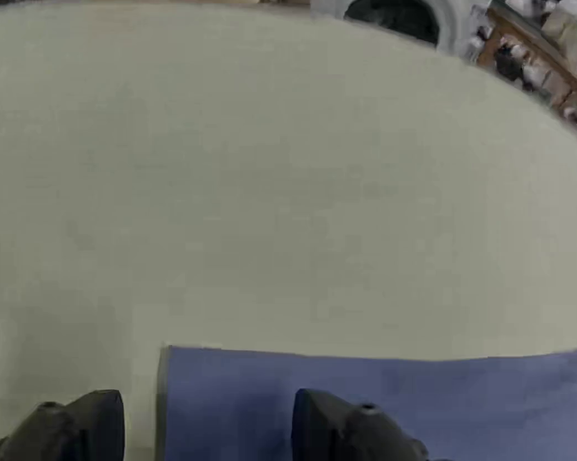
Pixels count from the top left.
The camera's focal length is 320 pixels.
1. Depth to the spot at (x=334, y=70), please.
29.7 cm.
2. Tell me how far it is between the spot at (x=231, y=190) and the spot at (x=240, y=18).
31.1 cm.
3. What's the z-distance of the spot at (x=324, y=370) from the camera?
12.3 cm.
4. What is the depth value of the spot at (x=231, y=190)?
16.5 cm.
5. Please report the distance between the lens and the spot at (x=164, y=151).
17.0 cm.
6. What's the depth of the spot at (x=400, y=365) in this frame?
13.5 cm.
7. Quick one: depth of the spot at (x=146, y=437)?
8.8 cm.
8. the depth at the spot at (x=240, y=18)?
34.7 cm.
